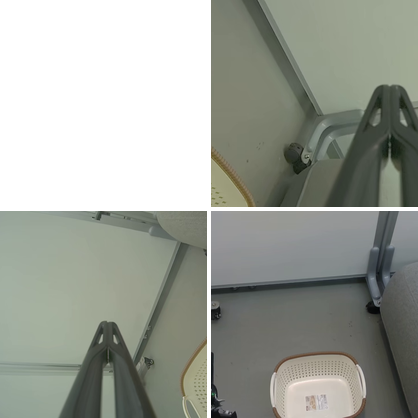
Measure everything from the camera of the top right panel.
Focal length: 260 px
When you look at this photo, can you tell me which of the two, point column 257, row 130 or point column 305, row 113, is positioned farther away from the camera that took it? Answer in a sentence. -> Ranking point column 257, row 130 and point column 305, row 113 by depth, the farther comes out as point column 305, row 113.
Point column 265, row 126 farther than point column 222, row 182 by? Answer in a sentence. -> Along the optical axis, point column 265, row 126 lies beyond point column 222, row 182 by 12.6 inches.
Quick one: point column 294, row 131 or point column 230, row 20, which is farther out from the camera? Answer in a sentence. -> Of point column 230, row 20 and point column 294, row 131, the one with the larger depth is point column 294, row 131.
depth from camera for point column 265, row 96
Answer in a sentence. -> Measured from the camera, point column 265, row 96 is 34.0 inches away.
